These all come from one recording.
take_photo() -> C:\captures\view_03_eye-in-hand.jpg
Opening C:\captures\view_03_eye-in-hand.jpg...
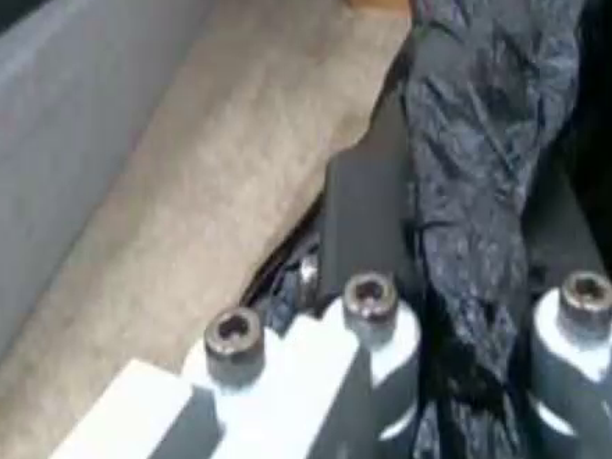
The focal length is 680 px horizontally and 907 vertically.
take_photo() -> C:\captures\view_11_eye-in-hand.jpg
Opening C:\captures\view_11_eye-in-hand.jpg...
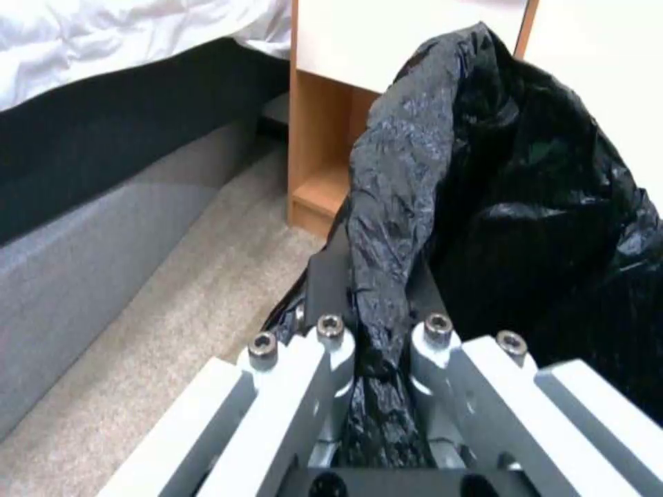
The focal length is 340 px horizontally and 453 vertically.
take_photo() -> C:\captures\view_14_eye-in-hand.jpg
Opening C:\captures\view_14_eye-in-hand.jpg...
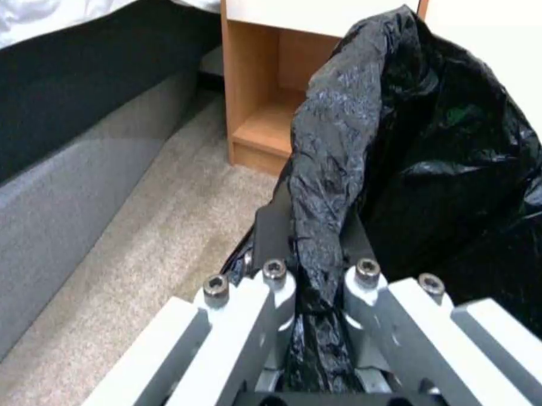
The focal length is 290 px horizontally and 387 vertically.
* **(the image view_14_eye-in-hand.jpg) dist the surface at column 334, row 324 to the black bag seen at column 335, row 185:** 37 millimeters
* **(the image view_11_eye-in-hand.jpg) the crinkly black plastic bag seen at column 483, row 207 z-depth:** 188 millimeters
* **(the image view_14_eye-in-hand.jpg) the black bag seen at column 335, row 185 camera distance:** 107 millimeters
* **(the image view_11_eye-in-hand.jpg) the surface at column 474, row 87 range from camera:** 147 millimeters
